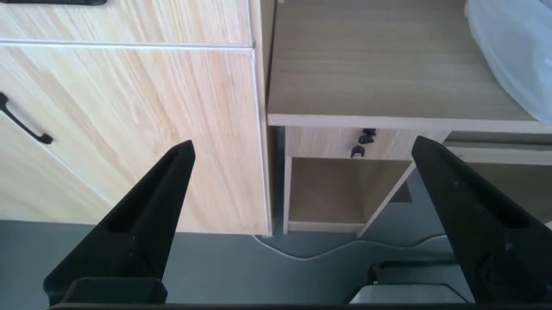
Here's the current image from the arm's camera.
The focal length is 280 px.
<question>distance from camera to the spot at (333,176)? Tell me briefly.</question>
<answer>I'd estimate 104.1 cm.</answer>
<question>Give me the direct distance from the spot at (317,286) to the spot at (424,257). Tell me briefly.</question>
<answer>The distance is about 38.9 cm.</answer>
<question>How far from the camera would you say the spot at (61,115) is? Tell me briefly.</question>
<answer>48.2 cm or so.</answer>
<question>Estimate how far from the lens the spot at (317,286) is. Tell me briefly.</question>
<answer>Roughly 95.3 cm from the viewpoint.</answer>
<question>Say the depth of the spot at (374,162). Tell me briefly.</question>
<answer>Depth: 85.0 cm.</answer>
